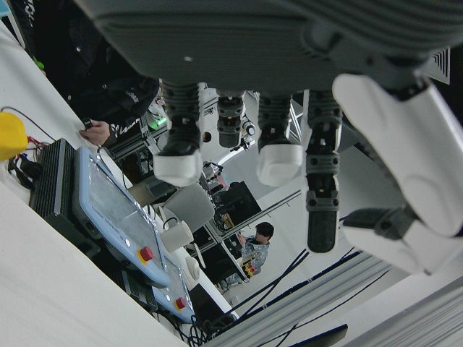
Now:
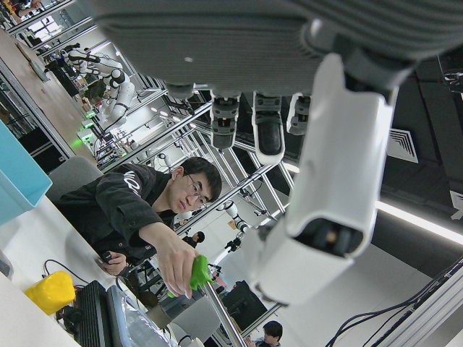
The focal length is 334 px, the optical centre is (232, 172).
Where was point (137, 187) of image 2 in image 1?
hidden
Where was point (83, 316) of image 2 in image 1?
[43, 172]
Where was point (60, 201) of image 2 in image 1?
[40, 56]
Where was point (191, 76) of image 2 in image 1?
on the gripper
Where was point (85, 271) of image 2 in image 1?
[60, 133]
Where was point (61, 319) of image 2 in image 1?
[13, 170]
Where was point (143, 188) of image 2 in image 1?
hidden
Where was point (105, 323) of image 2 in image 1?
[66, 182]
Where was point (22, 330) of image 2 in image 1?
out of view
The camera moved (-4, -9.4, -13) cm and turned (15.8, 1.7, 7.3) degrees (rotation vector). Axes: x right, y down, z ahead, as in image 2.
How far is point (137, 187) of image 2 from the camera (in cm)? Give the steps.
Same point in image 1: hidden, so can't triangulate
Depth ≈ 111.9 cm
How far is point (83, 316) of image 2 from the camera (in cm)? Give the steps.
Same point in image 1: (43, 172)
Lens distortion: small
With the camera's turn undone = (43, 172) rotated by (-15.8, -1.7, -7.3) degrees = (27, 294)
Shift in x = 27 − 83 = -56 px
Pixels from centre = 27 − 232 = -205 px
Depth = (focal length × move right − pixels from centre × move ahead) / shift = (334 × (-4) − (-205) × (-13)) / (-56) = (-1336 − 2665) / (-56) = -4001 / (-56) = 71.4 cm
